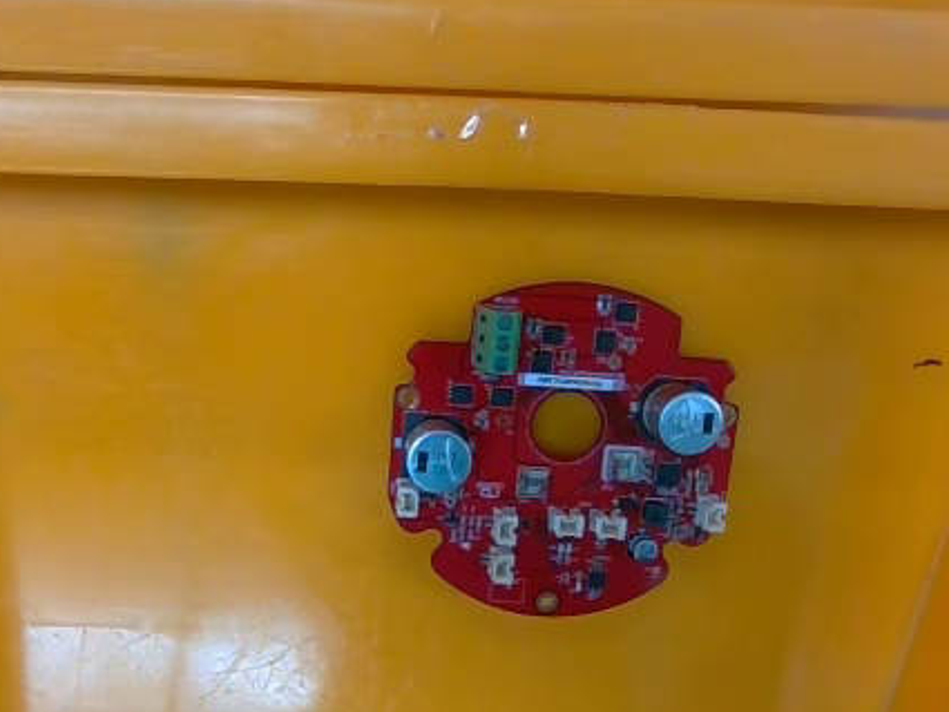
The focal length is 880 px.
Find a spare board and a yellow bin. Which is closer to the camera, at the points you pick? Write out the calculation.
Spare board: pixel (561, 445), depth ≈ 23.5 cm
Yellow bin: pixel (416, 32), depth ≈ 14.3 cm
Comparison: 14.3 < 23.5
Closer to the camera: yellow bin
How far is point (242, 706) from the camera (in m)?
0.27
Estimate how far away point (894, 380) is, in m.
0.24
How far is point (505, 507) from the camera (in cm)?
23.5
